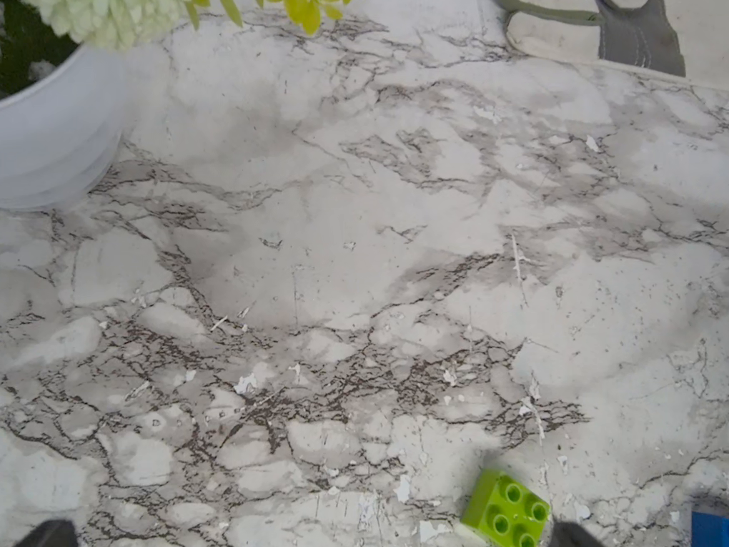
The z-distance from the camera to the surface at (203, 340) is 253 millimeters.
The range from the camera to the surface at (544, 425) is 301 millimeters.
Going straight from the surface at (597, 294) to the surface at (544, 425) covers 91 millimeters.
Between the surface at (635, 422) and the surface at (69, 504), the nearer to the camera turns out to be the surface at (69, 504).
Straight-line distance, the surface at (267, 156) to the surface at (389, 193): 80 millimeters.
Looking through the camera, the surface at (389, 193) is about 311 millimeters away.
